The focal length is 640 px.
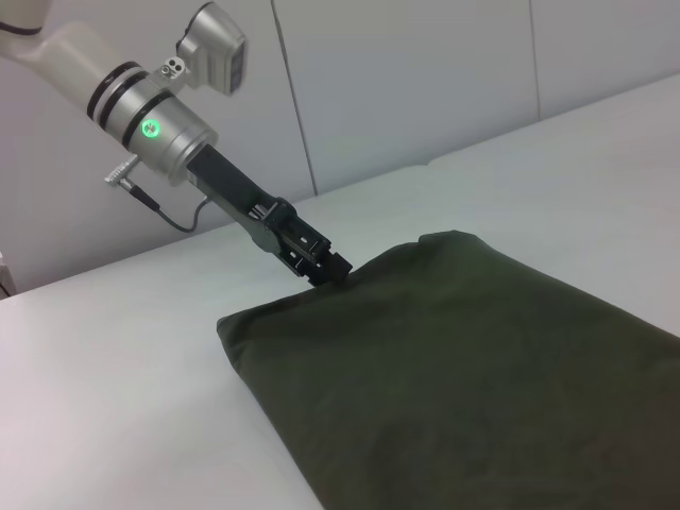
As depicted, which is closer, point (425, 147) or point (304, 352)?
point (304, 352)

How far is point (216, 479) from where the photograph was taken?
1.239ft

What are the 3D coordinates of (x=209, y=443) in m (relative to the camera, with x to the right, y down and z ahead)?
(-0.087, 0.119, 0.413)

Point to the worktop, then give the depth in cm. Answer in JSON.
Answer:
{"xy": [128, 403], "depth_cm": 48.1}

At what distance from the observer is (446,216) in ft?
2.297

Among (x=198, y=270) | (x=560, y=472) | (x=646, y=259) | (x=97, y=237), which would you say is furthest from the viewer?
(x=97, y=237)

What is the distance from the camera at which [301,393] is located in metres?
0.438

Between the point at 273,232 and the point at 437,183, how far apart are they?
14.04 inches

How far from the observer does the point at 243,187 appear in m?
0.514

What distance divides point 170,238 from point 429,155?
0.393 m

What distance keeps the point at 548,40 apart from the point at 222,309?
67.8 cm

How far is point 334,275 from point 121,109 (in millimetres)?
211

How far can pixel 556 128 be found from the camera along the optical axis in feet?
3.098

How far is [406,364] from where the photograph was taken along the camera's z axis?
0.443m

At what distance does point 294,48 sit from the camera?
840 millimetres

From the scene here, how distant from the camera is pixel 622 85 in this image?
105.3cm

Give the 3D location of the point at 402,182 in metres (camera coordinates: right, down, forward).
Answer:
(0.075, -0.101, 0.858)

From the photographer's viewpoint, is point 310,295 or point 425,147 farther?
point 425,147
